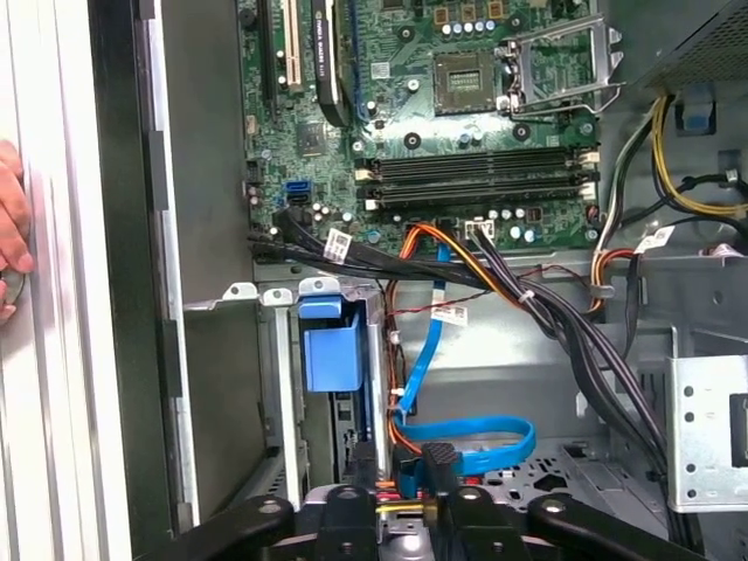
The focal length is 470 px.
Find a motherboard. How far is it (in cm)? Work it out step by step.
Location: (382, 125)
Endpoints: (246, 126), (596, 126)
Apparent span = 596 - 246 = 350 px
Physical span ≈ 24.7 cm
Depth = focal length * physical span / apparent span = 470 * 24.7 / 350 = 33.2 cm
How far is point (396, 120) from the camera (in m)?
0.330
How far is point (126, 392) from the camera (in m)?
0.186
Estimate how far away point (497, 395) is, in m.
0.347
